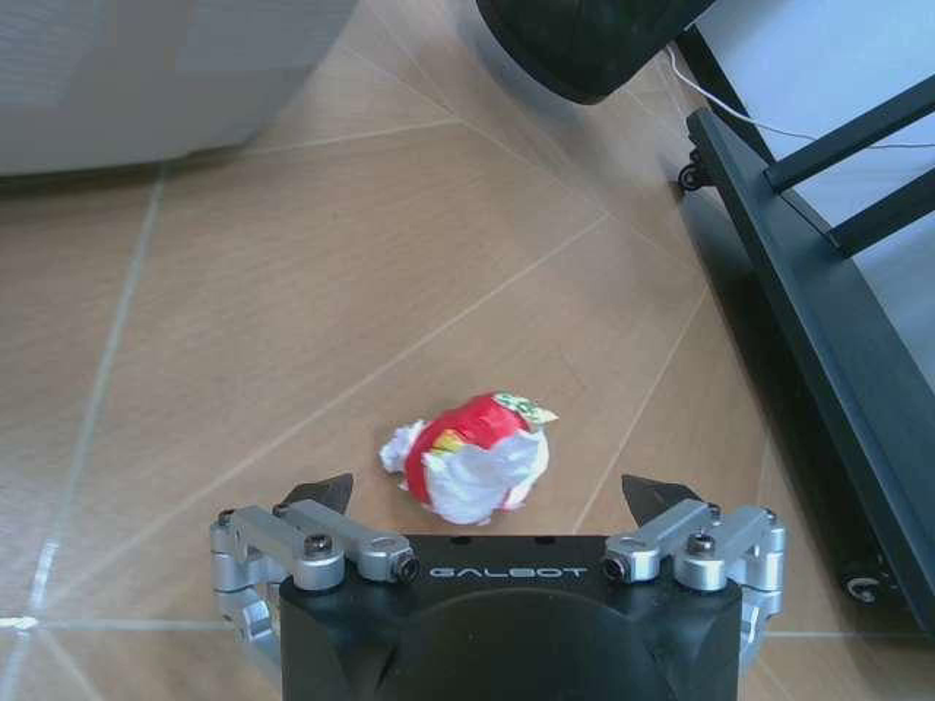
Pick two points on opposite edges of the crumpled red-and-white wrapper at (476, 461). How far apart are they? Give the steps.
Physical span ≈ 5.2 cm
Edges: (455, 407), (497, 512)
Span in the image = √((497 − 455)² + (512 − 407)²) = 113 px
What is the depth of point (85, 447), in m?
0.202
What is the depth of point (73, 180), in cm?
24.8
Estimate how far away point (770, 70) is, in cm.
125.4
